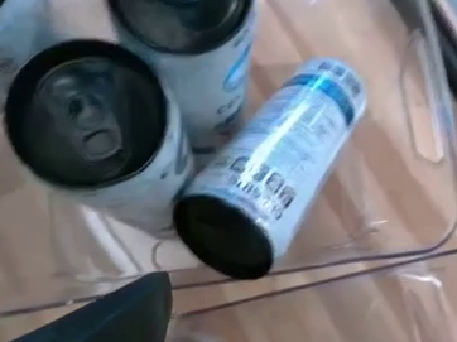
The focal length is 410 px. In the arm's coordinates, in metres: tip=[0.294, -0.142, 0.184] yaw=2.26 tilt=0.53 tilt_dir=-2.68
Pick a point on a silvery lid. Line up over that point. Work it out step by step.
Silvery lid: at (181, 20)
Spot straight below the gripper: (265, 284)
Offset right in the image ≈ -0.045 m
Offset up in the image ≈ 0.094 m
Image right, in the arm's axes = (cos(yaw), sin(yaw)) = (cos(2.26), sin(2.26)) = (-0.636, 0.772)
Image up, in the arm's axes = (-sin(yaw), cos(yaw)) = (-0.772, -0.636)
Move = offset right × image right + offset up × image up = -0.045 × (-0.636, 0.772) + 0.094 × (-0.772, -0.636) = (-0.044, -0.095) m
Goal = tip + move = (0.294, -0.142) + (-0.044, -0.095) = (0.250, -0.237) m
Length of the move = √((-0.044)² + (-0.095)²) = 0.105 m
Lined up before moving (within 0.02 m)? 0.105 ≥ 0.02, so no
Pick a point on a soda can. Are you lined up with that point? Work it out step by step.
Soda can: at (243, 208)
Spot straight below the gripper: (265, 284)
Offset right in the image ≈ -0.020 m
Offset up in the image ≈ 0.034 m
Image right, in the arm's axes = (cos(yaw), sin(yaw)) = (cos(2.26), sin(2.26)) = (-0.636, 0.772)
Image up, in the arm's axes = (-sin(yaw), cos(yaw)) = (-0.772, -0.636)
Move = offset right × image right + offset up × image up = -0.020 × (-0.636, 0.772) + 0.034 × (-0.772, -0.636) = (-0.014, -0.037) m
Goal = tip + move = (0.294, -0.142) + (-0.014, -0.037) = (0.280, -0.179) m
Length of the move = √((-0.014)² + (-0.037)²) = 0.040 m
Lined up (within 0.02 m)? 0.040 ≥ 0.02, so no
